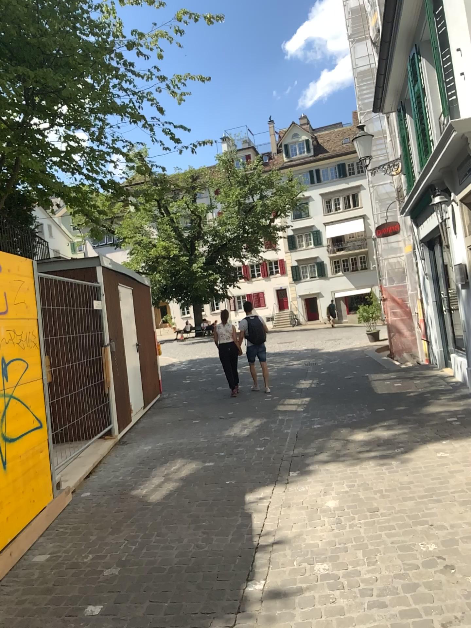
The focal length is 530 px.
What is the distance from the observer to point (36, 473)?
4.04 meters

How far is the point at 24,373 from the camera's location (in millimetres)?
3922

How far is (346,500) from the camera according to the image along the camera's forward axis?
3.80 m

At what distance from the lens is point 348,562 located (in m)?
2.93

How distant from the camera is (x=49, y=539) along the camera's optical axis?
3.86m

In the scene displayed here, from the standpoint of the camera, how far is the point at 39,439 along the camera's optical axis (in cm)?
412

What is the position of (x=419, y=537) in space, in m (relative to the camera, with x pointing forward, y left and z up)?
(3.06, -1.06, -1.31)

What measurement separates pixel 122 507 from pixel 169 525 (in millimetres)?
644

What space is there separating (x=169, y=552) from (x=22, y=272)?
7.58ft

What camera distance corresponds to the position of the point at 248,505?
405cm

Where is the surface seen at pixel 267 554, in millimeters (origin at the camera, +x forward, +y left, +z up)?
(3203, -188, -1471)

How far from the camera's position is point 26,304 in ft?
13.3

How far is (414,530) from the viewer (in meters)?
3.17

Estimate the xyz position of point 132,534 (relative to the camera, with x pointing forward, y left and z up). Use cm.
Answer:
(378, 75, -160)
